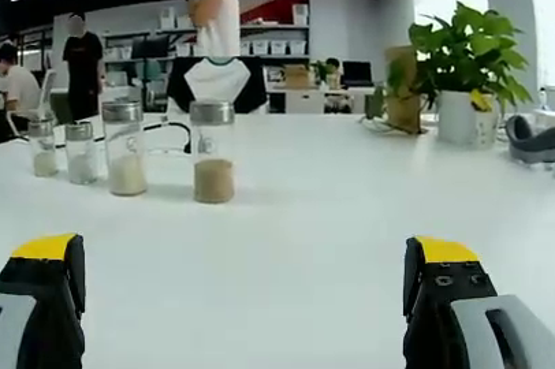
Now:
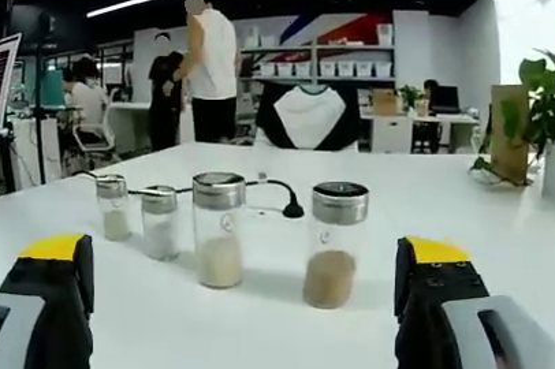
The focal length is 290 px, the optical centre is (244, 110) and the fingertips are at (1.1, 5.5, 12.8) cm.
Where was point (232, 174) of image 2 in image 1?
[133, 99]
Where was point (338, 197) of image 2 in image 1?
[208, 103]
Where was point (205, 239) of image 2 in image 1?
[114, 158]
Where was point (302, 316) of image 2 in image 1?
[195, 211]
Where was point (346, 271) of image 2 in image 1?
[224, 168]
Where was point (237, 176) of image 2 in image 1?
[136, 100]
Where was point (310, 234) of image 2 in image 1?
[195, 144]
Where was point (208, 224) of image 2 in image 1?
[116, 147]
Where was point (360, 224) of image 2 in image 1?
[228, 127]
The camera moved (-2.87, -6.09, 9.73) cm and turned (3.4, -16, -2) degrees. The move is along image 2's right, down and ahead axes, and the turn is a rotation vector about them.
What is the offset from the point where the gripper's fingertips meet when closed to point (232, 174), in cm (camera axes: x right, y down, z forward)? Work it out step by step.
In image 1: (133, 99)
Lens distortion: small
Corrected for the turn = (133, 99) rotated by (-3.4, 16, 2) degrees = (219, 114)
Shift in y = 114 − 174 = -60 px
Pixels from centre = 114 − 110 = 4 px
Depth = (focal length × move down − pixels from centre × move ahead) ÷ shift = (290 × (-6.09) − 4 × 9.73) ÷ (-60) = (-1766.1 − 38.92) ÷ (-60) = -1805.02 ÷ (-60) = 30.1 cm
Right of the camera = (x − centre x) × depth ÷ focal length = (232 − 244) × 30.1 ÷ 290 = -1.2 cm
Down from the camera = (y − centre y) × depth ÷ focal length = (174 − 110) × 30.1 ÷ 290 = 6.6 cm
From the fingertips = (right, down, depth) − fingertips = (-1.2, 6.6, 30.1) − (1.1, 5.5, 12.8) = (-2.3, 1.1, 17.3) cm
Would closing now pinch that exact spot? no
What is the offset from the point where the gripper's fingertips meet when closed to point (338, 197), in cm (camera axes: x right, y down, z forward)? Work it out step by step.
In image 1: (208, 103)
Lens distortion: too large to triangulate
Depth by eye ≈ 22.5 cm
Right of the camera ≈ 7.8 cm
Down from the camera ≈ 7.3 cm
From the fingertips = (right, down, depth) − fingertips = (7.8, 7.3, 22.5) − (1.1, 5.5, 12.8) = (6.7, 1.8, 9.7) cm
Would closing now pinch that exact spot? no
